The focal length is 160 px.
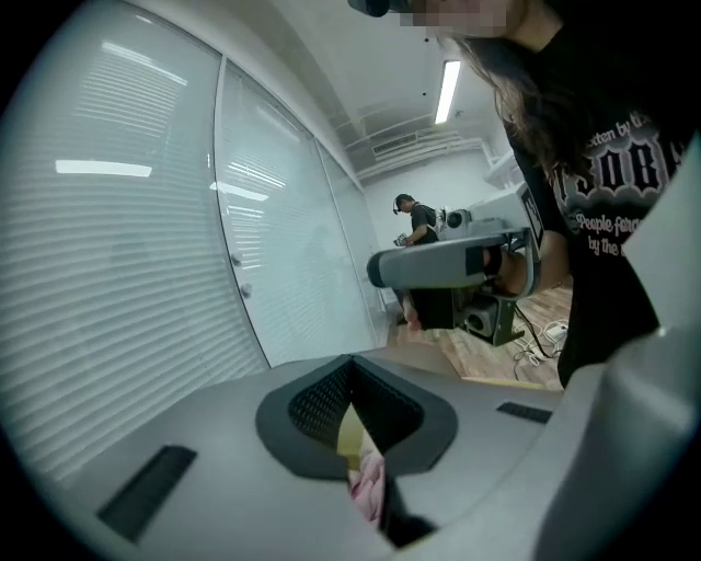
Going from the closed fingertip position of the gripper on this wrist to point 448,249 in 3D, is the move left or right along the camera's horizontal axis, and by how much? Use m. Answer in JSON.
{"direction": "right", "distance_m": 0.054}

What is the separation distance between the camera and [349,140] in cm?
254.8

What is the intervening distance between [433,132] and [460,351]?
3708 millimetres

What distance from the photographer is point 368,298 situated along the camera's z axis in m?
1.594

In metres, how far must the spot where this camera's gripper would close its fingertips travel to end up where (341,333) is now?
0.845

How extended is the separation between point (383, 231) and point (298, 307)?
2.981 m

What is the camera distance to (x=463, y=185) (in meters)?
2.802

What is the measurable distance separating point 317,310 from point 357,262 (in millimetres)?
901

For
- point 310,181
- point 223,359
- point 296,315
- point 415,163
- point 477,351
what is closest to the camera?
point 223,359

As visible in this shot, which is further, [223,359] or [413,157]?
[413,157]

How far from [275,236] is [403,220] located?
3.065 meters

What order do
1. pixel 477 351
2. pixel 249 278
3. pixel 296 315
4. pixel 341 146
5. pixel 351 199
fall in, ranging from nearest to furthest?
pixel 249 278, pixel 296 315, pixel 477 351, pixel 351 199, pixel 341 146

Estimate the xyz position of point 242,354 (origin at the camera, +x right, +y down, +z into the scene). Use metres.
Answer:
(-0.292, 0.208, 0.379)

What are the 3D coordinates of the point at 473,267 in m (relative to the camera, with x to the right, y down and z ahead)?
(0.081, -0.007, 0.094)

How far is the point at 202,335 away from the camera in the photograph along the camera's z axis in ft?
0.969

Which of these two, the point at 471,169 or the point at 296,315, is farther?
the point at 471,169

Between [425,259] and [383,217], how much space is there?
3457 millimetres

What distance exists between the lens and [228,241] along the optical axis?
1.320 ft

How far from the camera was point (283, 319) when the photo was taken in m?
0.541

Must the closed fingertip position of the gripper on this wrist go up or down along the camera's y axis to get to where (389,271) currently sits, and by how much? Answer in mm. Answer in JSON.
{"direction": "up", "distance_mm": 58}

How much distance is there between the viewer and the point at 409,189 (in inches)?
122.05

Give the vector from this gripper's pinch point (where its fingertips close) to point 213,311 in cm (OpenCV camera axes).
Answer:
(-34.9, 3.1, 22.7)

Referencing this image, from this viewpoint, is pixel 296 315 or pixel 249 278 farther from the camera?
pixel 296 315

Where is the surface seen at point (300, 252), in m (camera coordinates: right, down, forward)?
(-0.232, -0.118, 0.747)

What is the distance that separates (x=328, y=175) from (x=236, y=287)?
1.388 m

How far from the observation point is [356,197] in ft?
8.027

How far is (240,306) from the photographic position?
41.2cm
